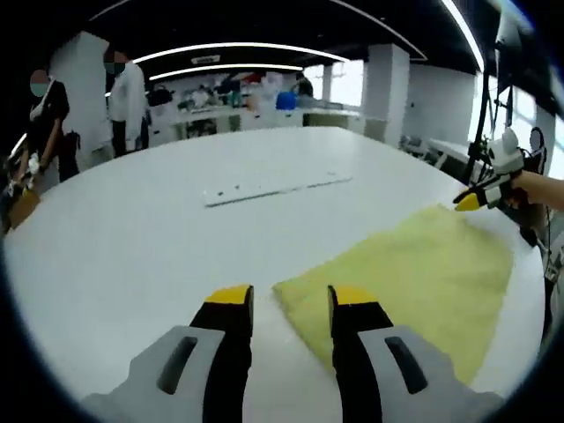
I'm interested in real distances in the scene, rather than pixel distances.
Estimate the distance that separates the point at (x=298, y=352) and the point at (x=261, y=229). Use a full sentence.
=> From the point at (x=298, y=352) to the point at (x=261, y=229) it is 0.15 m.
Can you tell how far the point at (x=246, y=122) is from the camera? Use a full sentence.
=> The point at (x=246, y=122) lies at roughly 1.92 m from the camera.
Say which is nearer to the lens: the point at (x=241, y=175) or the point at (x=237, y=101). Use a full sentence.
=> Of the point at (x=241, y=175) and the point at (x=237, y=101), the shallower in depth is the point at (x=241, y=175).
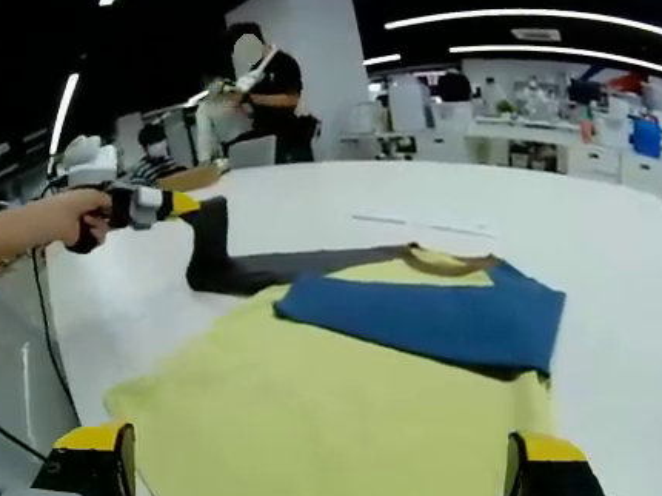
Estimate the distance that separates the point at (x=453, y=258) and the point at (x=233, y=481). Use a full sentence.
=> From the point at (x=453, y=258) to the point at (x=233, y=481) it is 0.36 m.
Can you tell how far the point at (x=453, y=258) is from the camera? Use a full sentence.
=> The point at (x=453, y=258) lies at roughly 0.42 m from the camera.
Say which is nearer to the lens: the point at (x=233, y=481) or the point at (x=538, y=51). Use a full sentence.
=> Of the point at (x=233, y=481) and the point at (x=538, y=51), the shallower in depth is the point at (x=233, y=481).
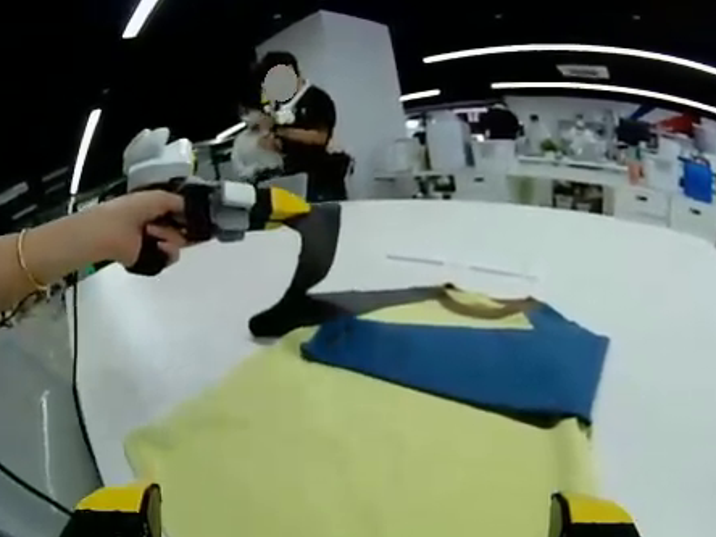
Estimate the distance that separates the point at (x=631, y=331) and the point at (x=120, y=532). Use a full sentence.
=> From the point at (x=631, y=331) to the point at (x=120, y=532) it is 0.46 m.
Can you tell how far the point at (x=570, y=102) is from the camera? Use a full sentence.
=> The point at (x=570, y=102) lies at roughly 4.77 m from the camera.
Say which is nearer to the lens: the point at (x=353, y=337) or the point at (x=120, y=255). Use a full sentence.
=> Of the point at (x=353, y=337) and the point at (x=120, y=255), the shallower in depth is the point at (x=120, y=255).
